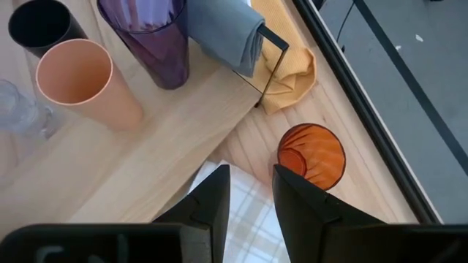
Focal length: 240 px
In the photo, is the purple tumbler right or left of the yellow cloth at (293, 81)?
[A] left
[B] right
[A]
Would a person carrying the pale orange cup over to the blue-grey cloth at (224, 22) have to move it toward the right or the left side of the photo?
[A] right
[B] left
[A]
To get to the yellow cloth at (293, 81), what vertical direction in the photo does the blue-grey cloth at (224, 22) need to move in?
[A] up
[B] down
[B]
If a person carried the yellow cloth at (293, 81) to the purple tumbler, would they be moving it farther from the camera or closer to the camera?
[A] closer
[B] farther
[A]
